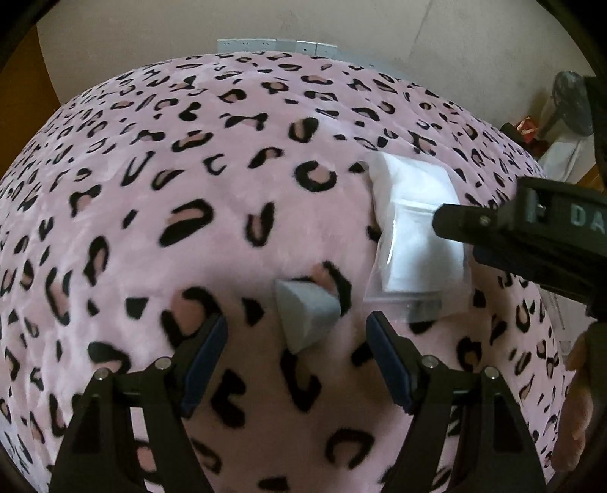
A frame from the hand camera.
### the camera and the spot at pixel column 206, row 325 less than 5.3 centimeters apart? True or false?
False

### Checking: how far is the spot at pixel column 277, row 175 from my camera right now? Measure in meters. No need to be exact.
0.16 meters

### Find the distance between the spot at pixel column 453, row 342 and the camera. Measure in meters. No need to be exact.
0.13 meters

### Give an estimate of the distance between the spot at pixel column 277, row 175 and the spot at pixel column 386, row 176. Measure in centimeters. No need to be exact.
7 centimeters

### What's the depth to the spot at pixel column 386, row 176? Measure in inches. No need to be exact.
5 inches

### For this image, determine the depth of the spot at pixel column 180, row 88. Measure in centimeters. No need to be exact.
23 centimeters

